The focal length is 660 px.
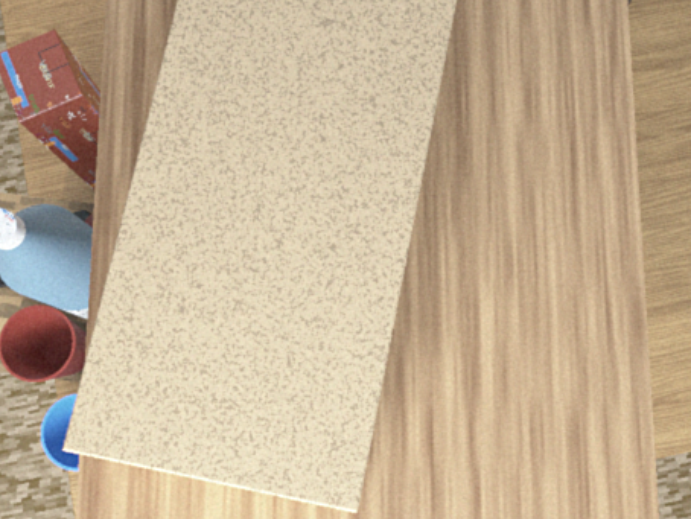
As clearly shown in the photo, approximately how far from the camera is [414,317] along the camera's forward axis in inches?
11.70

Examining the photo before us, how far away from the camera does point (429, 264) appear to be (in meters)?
0.30

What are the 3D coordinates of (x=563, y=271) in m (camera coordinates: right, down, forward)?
(0.100, 0.006, 0.303)

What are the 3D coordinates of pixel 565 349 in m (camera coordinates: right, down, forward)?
(0.099, 0.041, 0.294)

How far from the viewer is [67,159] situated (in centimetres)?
76.1

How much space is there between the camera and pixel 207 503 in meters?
0.28

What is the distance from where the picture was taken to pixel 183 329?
24.9 cm

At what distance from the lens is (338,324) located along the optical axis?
25.0cm

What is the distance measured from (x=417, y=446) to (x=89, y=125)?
1.905 feet

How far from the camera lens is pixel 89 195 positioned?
0.86 metres

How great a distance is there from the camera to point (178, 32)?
0.28m

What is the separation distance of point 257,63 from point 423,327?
13.3 centimetres

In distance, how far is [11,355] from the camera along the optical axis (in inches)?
29.02

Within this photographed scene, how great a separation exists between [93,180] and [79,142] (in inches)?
3.87

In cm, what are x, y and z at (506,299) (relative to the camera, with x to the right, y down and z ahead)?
(7.3, 1.8, 29.9)

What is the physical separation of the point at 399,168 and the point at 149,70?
141mm
